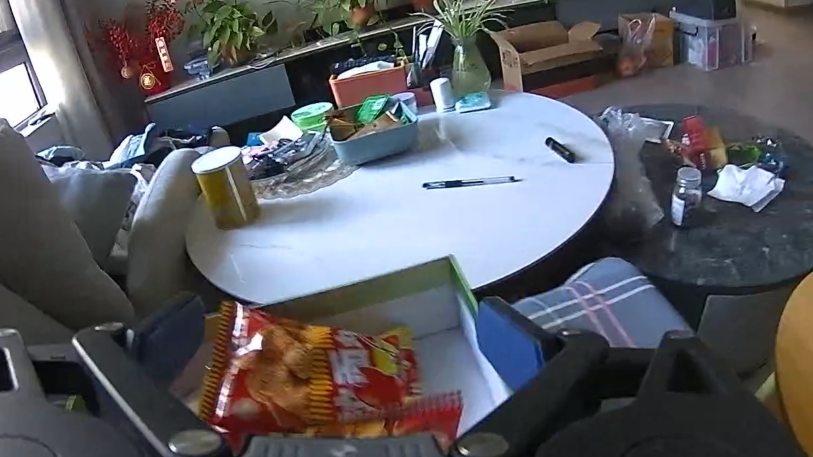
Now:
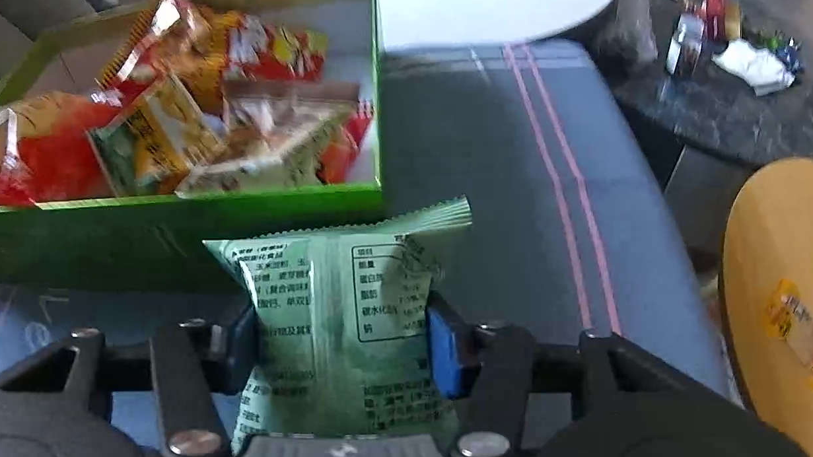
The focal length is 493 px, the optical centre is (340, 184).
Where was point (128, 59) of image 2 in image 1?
[220, 390]
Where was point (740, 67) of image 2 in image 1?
[734, 192]
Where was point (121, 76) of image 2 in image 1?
[219, 411]
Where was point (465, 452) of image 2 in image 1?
on the gripper
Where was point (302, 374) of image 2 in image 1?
out of view
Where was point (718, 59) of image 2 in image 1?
[713, 192]
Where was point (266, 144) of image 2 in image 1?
out of view
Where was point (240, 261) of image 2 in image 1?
out of view
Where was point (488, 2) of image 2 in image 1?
[504, 214]
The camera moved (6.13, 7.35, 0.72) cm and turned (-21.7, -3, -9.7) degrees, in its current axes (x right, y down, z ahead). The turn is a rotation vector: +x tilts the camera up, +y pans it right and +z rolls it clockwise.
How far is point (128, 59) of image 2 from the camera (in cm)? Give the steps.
Match in image 1: (220, 390)
Lens distortion: too large to triangulate
Estimated depth ~ 25.8 cm
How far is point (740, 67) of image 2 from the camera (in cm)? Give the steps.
Match in image 1: (734, 192)
Lens distortion: too large to triangulate
Estimated depth ~ 49.5 cm
